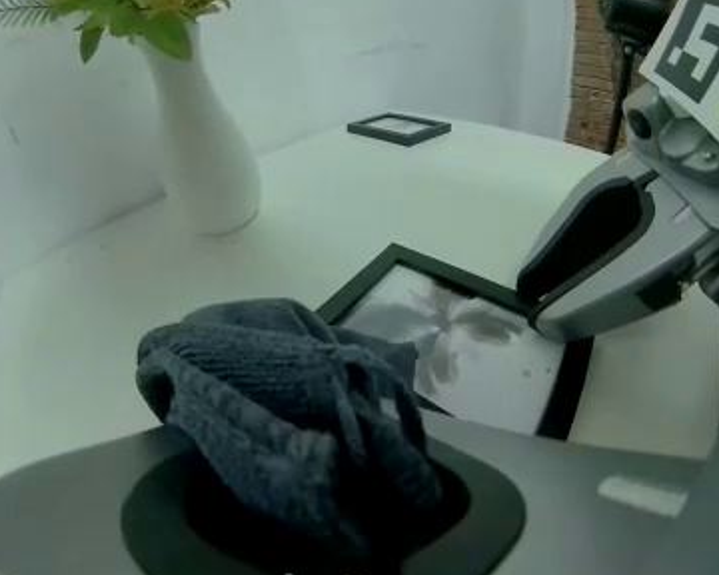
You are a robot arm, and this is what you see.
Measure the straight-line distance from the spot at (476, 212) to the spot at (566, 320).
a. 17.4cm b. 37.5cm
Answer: a
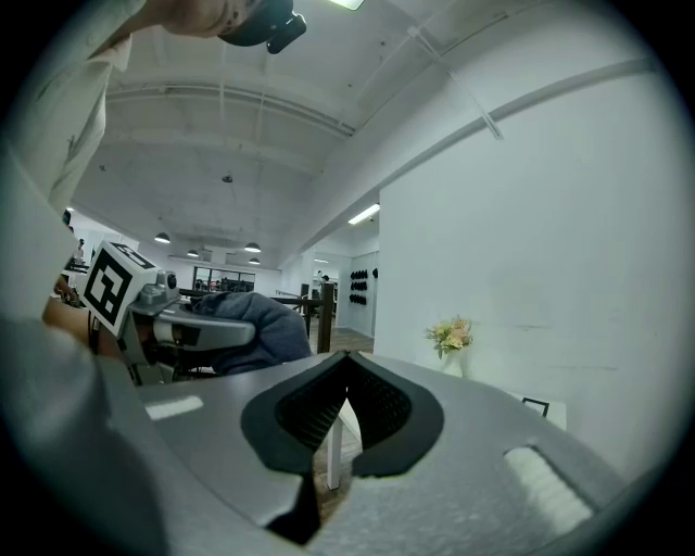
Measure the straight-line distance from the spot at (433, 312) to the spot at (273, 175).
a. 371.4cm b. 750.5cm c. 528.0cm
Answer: a
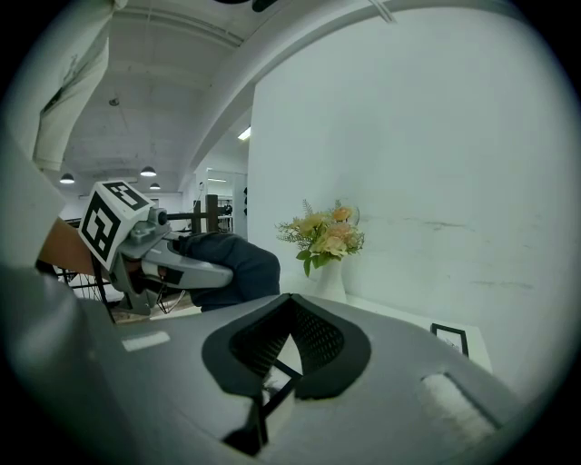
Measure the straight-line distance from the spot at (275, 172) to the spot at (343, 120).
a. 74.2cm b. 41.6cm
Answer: b
